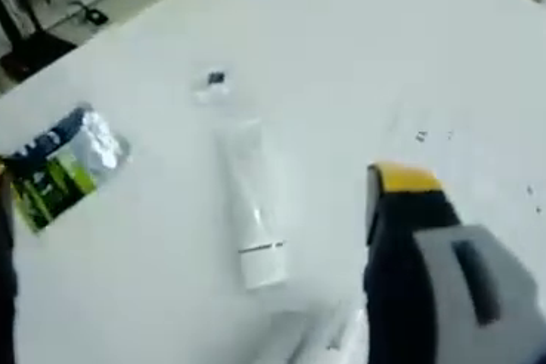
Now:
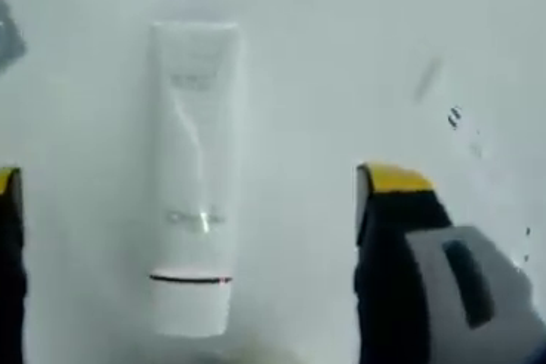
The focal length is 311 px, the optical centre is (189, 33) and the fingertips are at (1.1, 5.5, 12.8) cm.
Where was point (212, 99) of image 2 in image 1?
[256, 163]
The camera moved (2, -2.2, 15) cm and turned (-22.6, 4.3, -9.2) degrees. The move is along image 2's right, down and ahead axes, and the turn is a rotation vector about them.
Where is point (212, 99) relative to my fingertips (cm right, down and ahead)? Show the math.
In image 1: (256, 163)
Lens distortion: too large to triangulate
Estimated depth: about 18.4 cm
Right of the camera = (x - centre x) * depth / focal length = (212 - 189) * 18.4 / 311 = 1.4 cm
Down from the camera = (y - centre y) * depth / focal length = (99 - 33) * 18.4 / 311 = 3.9 cm
From the fingertips = (right, down, depth) - fingertips = (1.4, 3.9, 18.4) - (1.1, 5.5, 12.8) = (0.3, -1.6, 5.6) cm
Between the fingers? no
